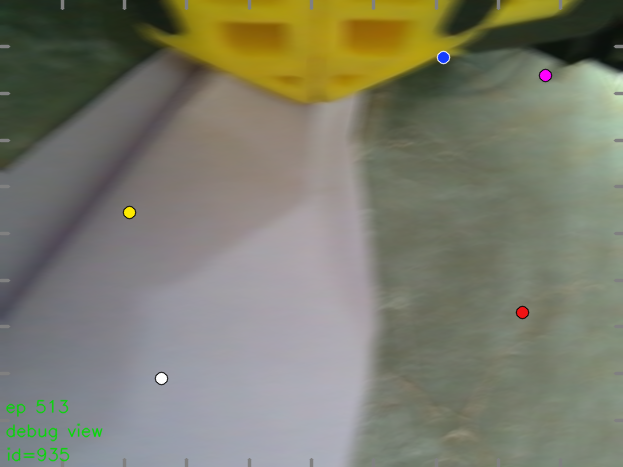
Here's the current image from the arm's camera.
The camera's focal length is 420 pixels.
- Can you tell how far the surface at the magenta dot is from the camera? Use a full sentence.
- In this image, the depth of the surface at the magenta dot is roughly 0.229m.
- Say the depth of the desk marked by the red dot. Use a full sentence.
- Judging by eye, the desk marked by the red dot is 0.170m from the camera.
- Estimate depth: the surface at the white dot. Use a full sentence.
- From the viewpoint of this photo, the surface at the white dot is 0.066m away.
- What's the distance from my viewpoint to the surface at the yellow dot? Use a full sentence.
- From the lens, the surface at the yellow dot is about 0.066m away.
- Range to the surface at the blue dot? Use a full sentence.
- Judging by eye, the surface at the blue dot is 0.150m from the camera.
